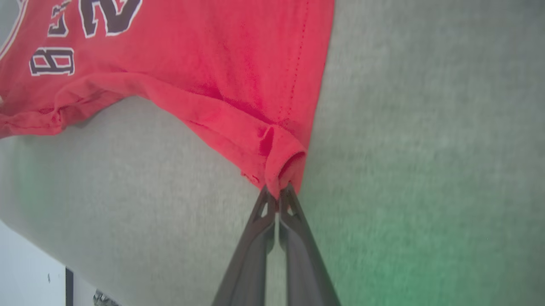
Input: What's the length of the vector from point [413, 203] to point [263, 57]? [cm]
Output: Close to 9.7 cm.
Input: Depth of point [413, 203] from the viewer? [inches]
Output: 3.4 in or so.
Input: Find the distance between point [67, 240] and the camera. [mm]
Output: Approximately 212 mm.
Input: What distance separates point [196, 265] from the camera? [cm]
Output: About 13.7 cm.
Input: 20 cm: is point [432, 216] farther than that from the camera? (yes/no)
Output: no
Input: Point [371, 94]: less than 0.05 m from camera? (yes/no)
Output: no
